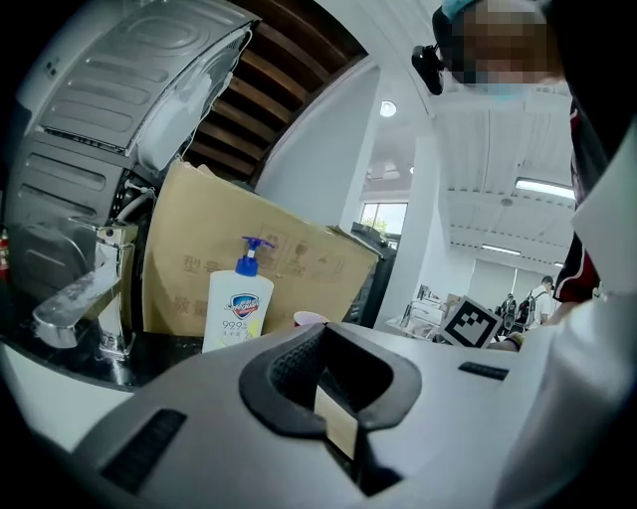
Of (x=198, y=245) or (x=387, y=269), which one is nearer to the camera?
(x=198, y=245)

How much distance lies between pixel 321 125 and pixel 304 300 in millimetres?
1405

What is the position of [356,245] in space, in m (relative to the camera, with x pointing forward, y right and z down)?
(0.383, 0.096, -0.020)

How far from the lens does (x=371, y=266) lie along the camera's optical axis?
46.7cm

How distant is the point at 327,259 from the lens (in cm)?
33.9

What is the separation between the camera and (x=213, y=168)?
1502 millimetres

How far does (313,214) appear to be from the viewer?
2.753 ft

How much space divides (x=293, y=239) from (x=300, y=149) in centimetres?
134.5

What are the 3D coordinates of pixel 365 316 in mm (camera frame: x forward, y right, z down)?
(1322, 433, 604)

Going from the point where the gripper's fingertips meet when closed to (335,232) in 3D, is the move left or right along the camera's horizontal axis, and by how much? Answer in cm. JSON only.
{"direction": "right", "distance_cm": 2.8}

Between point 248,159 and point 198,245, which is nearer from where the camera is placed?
point 198,245

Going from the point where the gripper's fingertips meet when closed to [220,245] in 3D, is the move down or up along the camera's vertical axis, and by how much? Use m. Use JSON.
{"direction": "up", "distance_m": 0.065}

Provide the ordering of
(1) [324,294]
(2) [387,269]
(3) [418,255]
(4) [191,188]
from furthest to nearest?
(2) [387,269], (3) [418,255], (1) [324,294], (4) [191,188]

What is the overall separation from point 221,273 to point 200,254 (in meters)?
0.053

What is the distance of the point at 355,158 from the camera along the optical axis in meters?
0.701

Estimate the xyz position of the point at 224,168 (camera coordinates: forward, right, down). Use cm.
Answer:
(158.0, -121.6, -108.0)

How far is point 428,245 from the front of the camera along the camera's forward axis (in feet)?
3.741

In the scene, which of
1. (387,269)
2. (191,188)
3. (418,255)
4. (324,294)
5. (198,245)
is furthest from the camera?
(387,269)

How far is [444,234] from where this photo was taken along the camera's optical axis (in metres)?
3.785

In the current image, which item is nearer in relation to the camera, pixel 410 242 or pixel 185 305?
pixel 185 305

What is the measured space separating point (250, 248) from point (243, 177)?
6.736ft

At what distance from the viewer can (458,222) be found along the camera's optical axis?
3.195m

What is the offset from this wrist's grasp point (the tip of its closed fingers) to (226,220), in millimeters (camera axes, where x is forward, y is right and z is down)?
(88, -145, -102)

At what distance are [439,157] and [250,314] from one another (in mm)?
1991

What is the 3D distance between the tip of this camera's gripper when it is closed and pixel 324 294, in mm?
275

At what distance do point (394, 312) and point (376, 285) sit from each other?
0.305 metres

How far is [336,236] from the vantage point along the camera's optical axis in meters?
0.332
